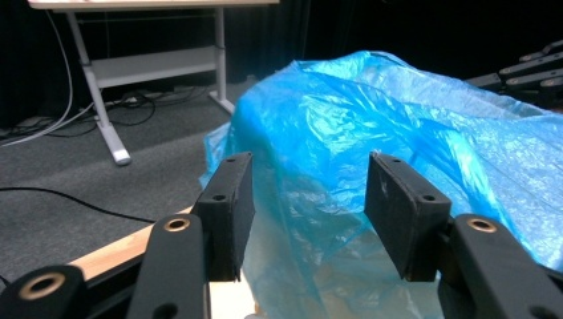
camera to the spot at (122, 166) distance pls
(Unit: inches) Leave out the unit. 56.1
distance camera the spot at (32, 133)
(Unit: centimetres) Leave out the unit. 153.1
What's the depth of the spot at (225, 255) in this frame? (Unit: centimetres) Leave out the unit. 7.6
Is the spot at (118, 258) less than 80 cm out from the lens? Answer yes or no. yes
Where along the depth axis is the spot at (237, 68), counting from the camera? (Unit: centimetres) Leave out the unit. 225.2
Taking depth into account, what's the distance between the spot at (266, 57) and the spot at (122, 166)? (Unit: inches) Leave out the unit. 58.3
